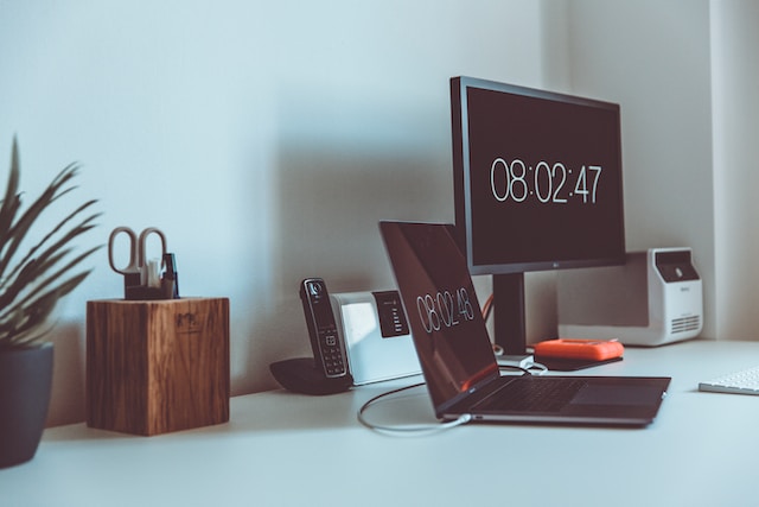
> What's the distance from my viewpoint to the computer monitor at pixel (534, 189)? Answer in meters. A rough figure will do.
1.8
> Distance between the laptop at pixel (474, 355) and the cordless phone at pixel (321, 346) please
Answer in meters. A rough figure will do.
0.2
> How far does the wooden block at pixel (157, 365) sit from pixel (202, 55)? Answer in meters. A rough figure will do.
0.4
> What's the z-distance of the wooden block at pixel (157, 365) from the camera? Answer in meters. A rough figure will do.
1.3
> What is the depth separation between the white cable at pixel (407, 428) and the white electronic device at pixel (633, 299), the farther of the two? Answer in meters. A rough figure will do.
0.7
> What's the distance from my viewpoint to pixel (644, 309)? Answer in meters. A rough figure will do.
2.0
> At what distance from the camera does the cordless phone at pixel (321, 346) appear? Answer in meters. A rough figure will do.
1.6
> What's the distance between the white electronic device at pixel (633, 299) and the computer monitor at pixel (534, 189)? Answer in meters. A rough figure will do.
0.3
